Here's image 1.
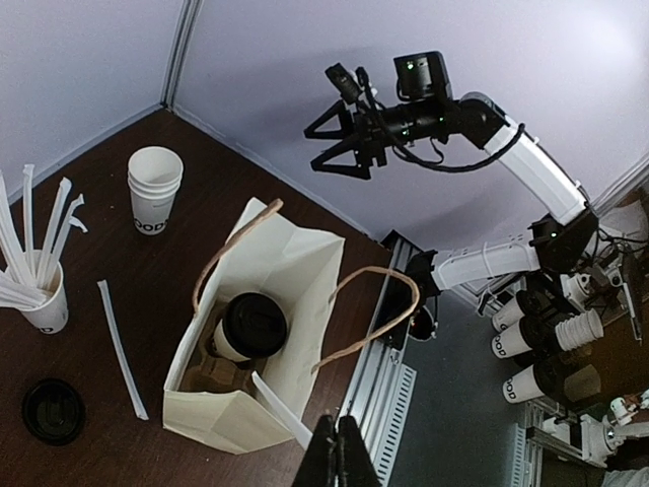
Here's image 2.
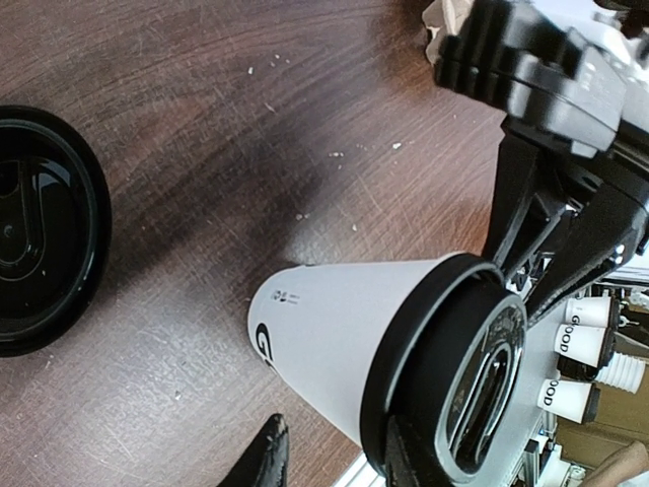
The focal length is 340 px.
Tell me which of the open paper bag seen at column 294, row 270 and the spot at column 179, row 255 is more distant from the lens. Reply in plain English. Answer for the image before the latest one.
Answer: That would be the spot at column 179, row 255.
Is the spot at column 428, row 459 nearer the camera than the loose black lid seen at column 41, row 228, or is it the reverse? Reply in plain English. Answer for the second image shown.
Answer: The spot at column 428, row 459 is closest.
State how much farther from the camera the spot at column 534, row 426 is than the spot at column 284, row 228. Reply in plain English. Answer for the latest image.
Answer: It's 39.4 cm deeper.
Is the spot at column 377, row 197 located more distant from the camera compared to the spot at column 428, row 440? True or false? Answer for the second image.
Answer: true
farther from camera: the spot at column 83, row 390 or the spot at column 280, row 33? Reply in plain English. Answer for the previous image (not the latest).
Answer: The spot at column 280, row 33 is more distant.
